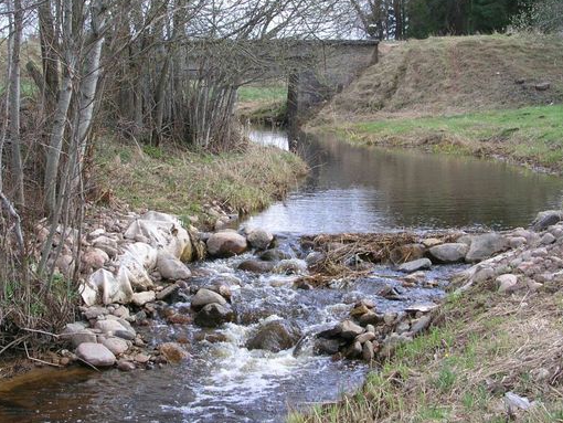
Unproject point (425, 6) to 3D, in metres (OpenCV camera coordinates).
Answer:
(8.37, -11.93, 44.21)

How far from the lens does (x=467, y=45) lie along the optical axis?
3769 cm

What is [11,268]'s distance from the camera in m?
6.63

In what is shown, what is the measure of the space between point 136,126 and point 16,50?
26.1 ft

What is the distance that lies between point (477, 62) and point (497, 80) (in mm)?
2094

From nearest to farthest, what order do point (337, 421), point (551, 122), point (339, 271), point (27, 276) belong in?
point (337, 421)
point (27, 276)
point (339, 271)
point (551, 122)

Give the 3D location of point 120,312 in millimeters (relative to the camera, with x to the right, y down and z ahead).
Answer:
(-1691, 1058, 7842)

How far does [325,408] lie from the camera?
211 inches

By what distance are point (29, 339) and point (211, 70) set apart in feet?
34.4

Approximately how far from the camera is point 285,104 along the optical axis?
38.9 meters

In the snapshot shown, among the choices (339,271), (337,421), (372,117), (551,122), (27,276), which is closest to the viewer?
(337,421)

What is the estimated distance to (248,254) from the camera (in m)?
11.0

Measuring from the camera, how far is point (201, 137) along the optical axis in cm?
1686

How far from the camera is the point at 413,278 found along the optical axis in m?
9.46

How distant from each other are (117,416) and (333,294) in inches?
153

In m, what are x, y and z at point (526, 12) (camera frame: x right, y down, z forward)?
(11.98, -9.74, 37.43)

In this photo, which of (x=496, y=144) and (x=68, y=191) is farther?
(x=496, y=144)

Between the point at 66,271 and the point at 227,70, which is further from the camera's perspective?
the point at 227,70

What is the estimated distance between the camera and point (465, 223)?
13079mm

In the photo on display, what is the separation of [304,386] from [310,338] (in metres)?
1.16

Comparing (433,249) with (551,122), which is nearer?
(433,249)

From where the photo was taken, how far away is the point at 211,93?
17516mm

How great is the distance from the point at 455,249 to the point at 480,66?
27.3m
